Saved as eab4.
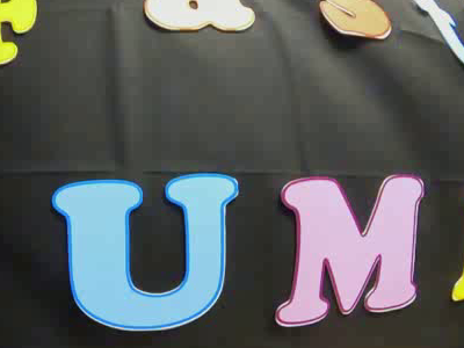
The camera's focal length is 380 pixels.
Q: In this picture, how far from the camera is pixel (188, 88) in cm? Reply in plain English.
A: From the look of it, pixel (188, 88) is 64.5 cm from the camera.
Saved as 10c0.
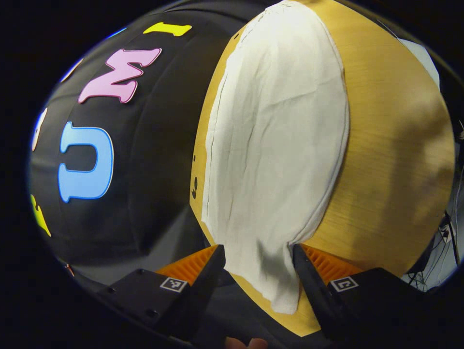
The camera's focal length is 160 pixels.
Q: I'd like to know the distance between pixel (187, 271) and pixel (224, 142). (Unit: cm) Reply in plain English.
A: Going straight from pixel (187, 271) to pixel (224, 142) covers 27.2 cm.
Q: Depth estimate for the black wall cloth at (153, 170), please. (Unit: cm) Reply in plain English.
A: From where the picture was taken, the black wall cloth at (153, 170) is about 57.9 cm away.
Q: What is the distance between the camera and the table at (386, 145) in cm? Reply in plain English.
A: The image puts the table at (386, 145) at a depth of 6.2 cm.
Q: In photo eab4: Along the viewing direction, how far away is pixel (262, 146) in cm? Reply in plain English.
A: Along the camera's viewing axis, pixel (262, 146) is 65.9 cm out.
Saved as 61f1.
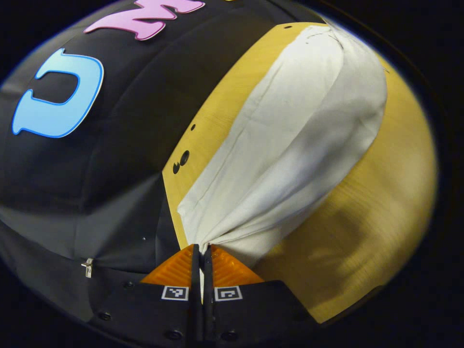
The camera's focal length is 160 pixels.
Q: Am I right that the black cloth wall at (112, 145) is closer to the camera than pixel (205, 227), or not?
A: no
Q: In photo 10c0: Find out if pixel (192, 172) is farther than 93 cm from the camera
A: no
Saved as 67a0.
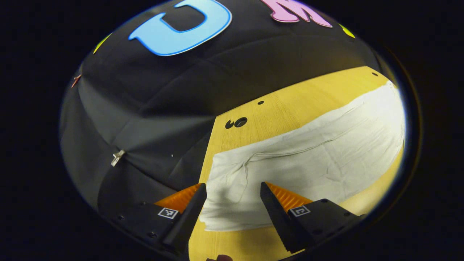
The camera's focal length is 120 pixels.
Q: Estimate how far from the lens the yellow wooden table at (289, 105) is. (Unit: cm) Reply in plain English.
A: Seen from the camera, the yellow wooden table at (289, 105) lies at a depth of 35.3 cm.
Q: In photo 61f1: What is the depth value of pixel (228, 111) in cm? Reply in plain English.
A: The distance between the lens and pixel (228, 111) is 37.5 cm.
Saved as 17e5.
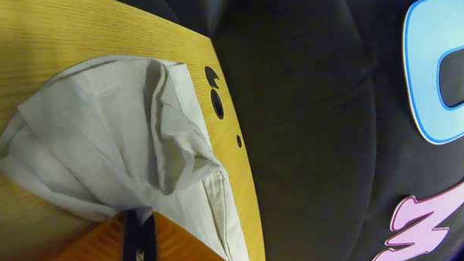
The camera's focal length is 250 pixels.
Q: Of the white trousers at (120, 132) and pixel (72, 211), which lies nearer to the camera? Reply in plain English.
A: Looking at the white trousers at (120, 132) and pixel (72, 211), the camera sits closer to pixel (72, 211).
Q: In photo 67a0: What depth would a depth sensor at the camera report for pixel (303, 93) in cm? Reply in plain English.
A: Pixel (303, 93) sits 36.0 cm from the camera.
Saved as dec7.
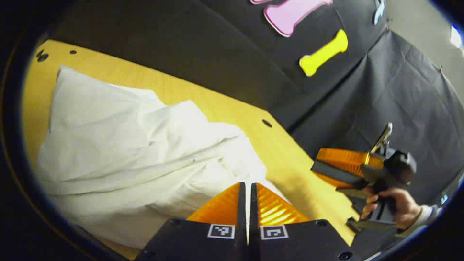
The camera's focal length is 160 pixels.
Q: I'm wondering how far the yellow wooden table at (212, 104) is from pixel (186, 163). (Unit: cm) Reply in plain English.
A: A straight line from pixel (186, 163) to the yellow wooden table at (212, 104) would be 29.4 cm long.
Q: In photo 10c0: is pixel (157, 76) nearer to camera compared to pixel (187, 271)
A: no
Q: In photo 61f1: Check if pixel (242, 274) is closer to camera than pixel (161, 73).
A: yes
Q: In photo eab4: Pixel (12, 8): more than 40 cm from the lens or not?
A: yes
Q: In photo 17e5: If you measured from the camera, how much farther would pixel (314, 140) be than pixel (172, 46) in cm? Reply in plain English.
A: Along the optical axis, pixel (314, 140) is offset behind pixel (172, 46) by 19.0 cm.
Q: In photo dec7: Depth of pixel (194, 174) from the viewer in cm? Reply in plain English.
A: Along the camera's viewing axis, pixel (194, 174) is 19.1 cm out.
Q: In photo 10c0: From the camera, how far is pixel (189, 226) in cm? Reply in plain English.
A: The range from the camera to pixel (189, 226) is 69.2 cm.
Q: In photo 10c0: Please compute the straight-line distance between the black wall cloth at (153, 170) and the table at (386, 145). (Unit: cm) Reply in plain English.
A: Measured point to point, the black wall cloth at (153, 170) and the table at (386, 145) are 66.8 cm apart.
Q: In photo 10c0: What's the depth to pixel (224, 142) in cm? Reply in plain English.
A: The z-distance from the camera to pixel (224, 142) is 31.3 cm.
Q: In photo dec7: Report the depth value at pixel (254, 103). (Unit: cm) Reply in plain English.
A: Pixel (254, 103) sits 64.9 cm from the camera.
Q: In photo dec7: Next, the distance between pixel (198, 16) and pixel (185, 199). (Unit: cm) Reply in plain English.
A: The Euclidean distance from pixel (198, 16) to pixel (185, 199) measures 40.8 cm.
